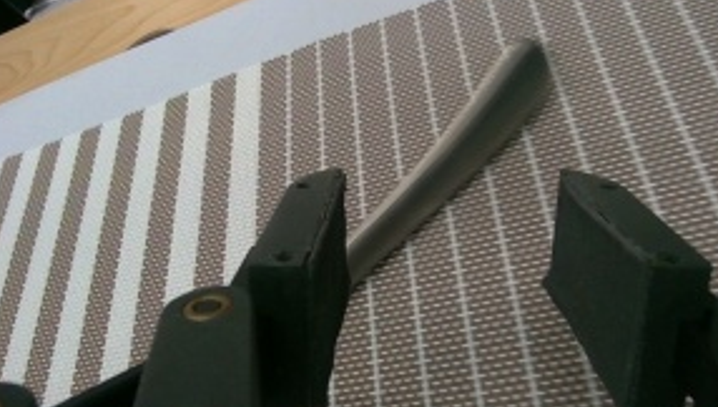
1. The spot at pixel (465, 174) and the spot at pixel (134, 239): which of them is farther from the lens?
spot at pixel (134, 239)
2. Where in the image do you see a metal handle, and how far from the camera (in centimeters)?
(463, 146), 15 centimetres
